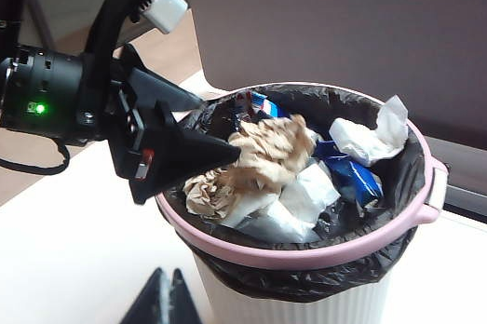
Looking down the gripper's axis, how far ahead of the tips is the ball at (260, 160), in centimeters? 20.5
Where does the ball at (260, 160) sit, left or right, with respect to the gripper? right
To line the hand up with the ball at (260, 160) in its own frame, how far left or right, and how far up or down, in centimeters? 4.9 to the right; 13.1 down
